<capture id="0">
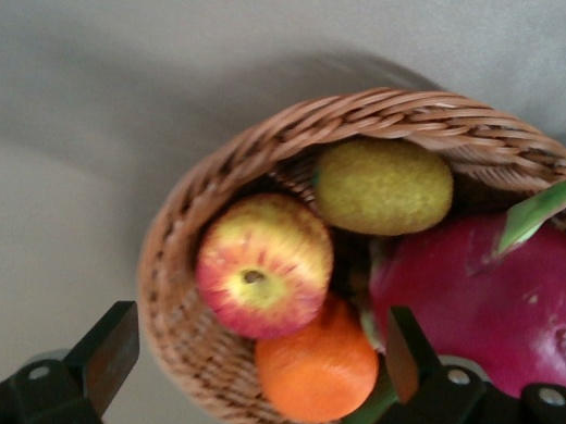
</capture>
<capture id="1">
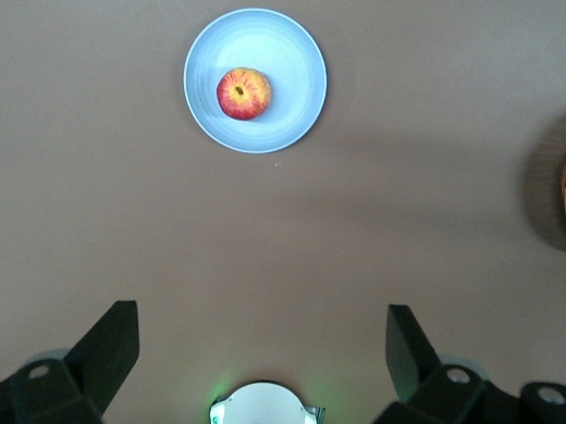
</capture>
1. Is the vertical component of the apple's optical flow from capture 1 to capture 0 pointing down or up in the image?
down
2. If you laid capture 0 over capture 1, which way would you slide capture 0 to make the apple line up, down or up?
up
